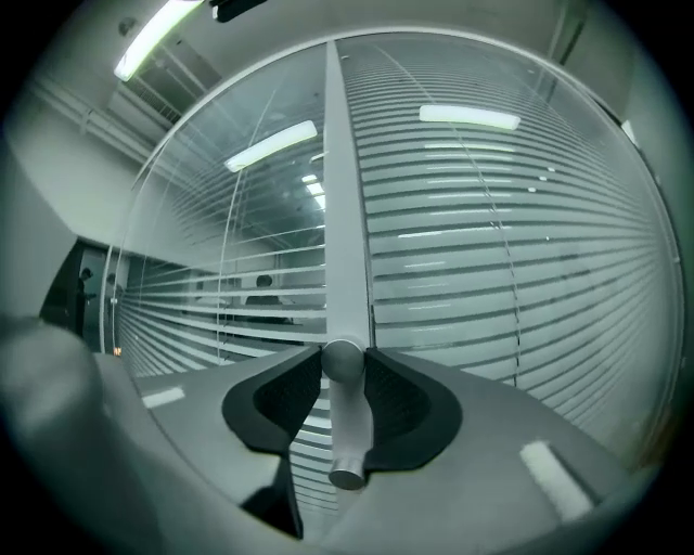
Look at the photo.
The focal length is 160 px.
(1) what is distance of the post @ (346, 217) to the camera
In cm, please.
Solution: 13.8
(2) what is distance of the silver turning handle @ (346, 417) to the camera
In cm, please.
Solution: 10.6
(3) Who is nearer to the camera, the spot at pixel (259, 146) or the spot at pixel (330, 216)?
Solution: spot at pixel (330, 216)
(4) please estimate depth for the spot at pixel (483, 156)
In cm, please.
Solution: 14.4
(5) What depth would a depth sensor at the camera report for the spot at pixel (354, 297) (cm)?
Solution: 12.3
